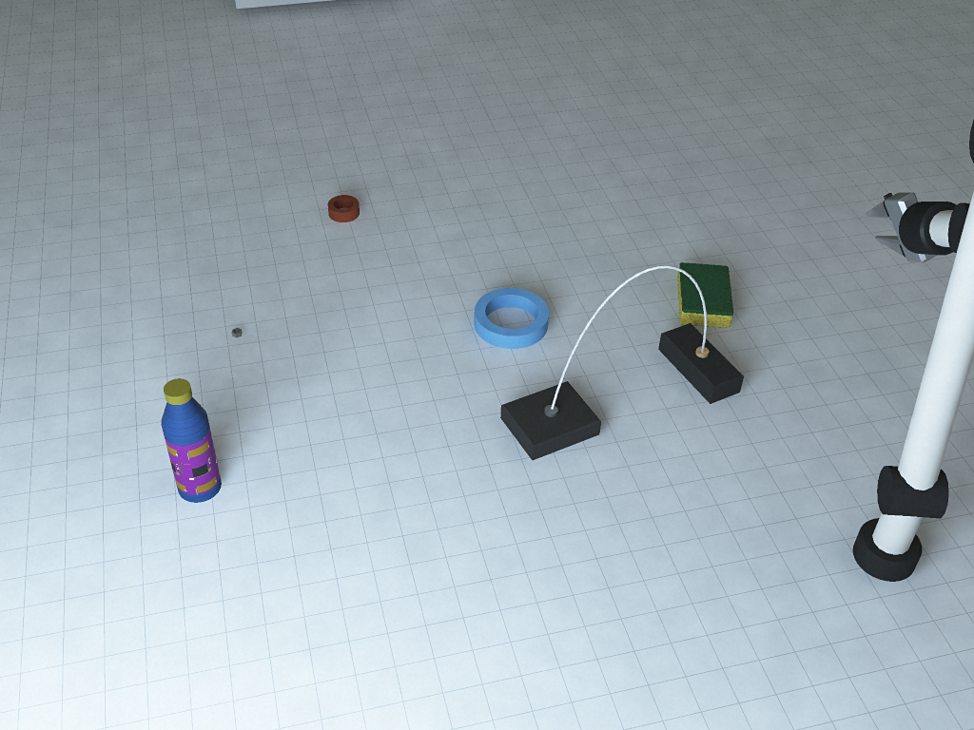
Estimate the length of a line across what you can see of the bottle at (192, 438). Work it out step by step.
Physical size ≈ 5.1 cm
Opposite edges: (166, 445), (210, 434)
Size in pixels = sqrt((210 - 166)^2 + (445 - 434)^2) = 45 px
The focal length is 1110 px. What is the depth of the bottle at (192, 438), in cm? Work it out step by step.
Depth = focal length * physical size / size in pixels = 1110 * 5.1 / 45 = 125.8 cm
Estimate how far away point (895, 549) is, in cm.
127.0
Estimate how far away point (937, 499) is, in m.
1.21
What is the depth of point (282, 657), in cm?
119.7
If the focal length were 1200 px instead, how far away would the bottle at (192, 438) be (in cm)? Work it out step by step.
Depth = focal length * physical size / size in pixels = 1200 * 5.1 / 45 = 136.0 cm
